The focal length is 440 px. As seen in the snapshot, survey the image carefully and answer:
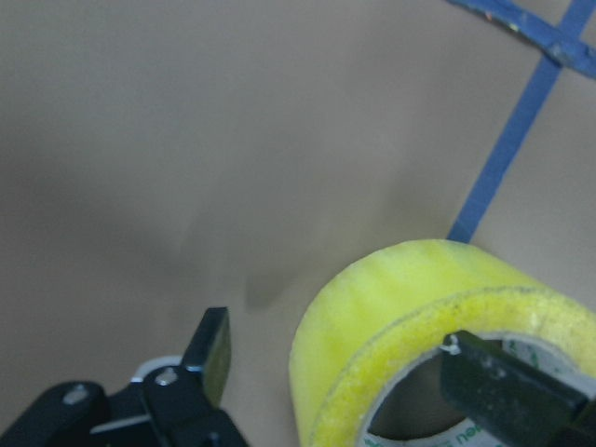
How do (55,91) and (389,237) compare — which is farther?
(389,237)

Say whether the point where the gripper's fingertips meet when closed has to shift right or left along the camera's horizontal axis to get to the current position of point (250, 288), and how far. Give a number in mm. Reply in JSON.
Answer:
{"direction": "left", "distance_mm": 33}

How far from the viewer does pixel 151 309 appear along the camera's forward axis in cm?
16.4

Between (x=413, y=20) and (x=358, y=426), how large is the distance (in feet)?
0.439

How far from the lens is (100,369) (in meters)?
0.167

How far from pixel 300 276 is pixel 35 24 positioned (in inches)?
4.79

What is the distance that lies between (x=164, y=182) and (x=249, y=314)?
0.059m

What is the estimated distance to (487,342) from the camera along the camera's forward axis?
0.122 m

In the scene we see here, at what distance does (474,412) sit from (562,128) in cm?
11.1

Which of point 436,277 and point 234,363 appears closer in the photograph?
point 436,277

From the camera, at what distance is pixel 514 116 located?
163mm

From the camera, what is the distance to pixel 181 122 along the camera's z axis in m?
0.149

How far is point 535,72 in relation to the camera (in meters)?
0.160

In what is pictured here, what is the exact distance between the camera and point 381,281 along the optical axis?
0.149 meters

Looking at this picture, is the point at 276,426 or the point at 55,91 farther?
the point at 276,426

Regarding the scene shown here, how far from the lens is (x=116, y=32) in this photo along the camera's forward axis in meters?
0.140

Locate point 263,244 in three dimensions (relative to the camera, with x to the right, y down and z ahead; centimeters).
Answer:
(-1.6, 0.8, 16.3)

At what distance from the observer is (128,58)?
5.61 inches

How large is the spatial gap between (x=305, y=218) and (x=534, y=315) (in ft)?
0.265

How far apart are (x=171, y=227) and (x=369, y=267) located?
73 mm

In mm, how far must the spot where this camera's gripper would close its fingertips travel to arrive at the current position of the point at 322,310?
8

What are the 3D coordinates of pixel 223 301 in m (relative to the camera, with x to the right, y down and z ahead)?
(-0.031, 0.030, 0.166)

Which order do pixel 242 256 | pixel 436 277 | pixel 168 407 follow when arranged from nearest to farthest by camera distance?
pixel 168 407 → pixel 436 277 → pixel 242 256

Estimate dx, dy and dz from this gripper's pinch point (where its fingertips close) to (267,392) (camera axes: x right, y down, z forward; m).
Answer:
(-0.027, 0.031, 0.019)

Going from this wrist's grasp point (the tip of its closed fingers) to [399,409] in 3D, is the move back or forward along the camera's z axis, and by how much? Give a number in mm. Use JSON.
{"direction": "forward", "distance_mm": 29}

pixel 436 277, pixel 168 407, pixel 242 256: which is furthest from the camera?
pixel 242 256

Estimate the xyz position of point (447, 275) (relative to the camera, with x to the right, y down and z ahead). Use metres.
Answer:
(0.045, 0.017, 0.139)
